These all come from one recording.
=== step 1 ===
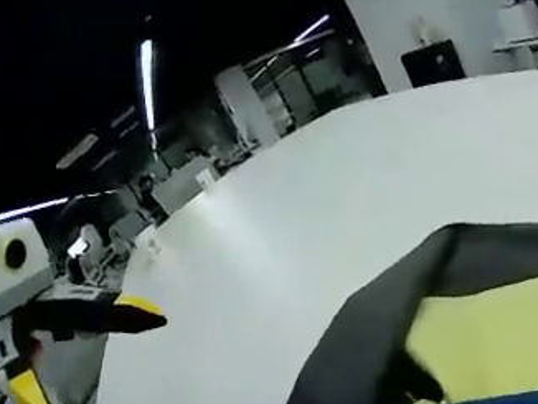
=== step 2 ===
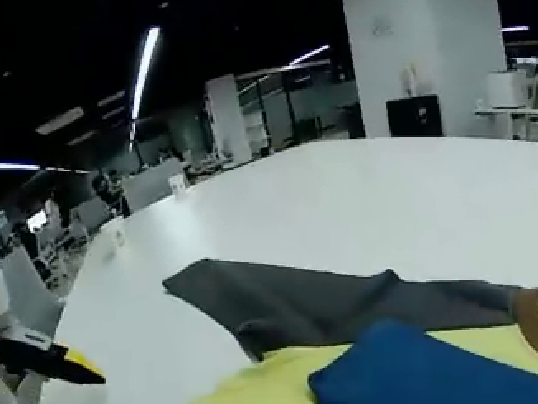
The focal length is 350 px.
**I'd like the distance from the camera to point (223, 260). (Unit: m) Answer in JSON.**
{"value_m": 0.520}

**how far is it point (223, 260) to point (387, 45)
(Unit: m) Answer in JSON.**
{"value_m": 2.772}

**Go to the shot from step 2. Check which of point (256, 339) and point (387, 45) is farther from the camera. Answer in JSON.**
{"value": "point (387, 45)"}

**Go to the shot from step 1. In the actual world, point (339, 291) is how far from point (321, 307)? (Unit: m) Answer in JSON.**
{"value_m": 0.021}

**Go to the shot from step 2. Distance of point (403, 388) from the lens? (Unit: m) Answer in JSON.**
{"value_m": 0.170}

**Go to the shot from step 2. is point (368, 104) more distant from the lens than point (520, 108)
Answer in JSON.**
{"value": true}

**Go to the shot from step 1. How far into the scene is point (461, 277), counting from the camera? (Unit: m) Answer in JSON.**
{"value_m": 0.193}

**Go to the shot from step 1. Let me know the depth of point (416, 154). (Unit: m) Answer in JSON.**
{"value_m": 0.481}

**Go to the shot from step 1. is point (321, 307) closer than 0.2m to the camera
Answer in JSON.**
{"value": false}

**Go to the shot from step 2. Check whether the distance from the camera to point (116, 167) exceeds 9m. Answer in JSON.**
{"value": false}

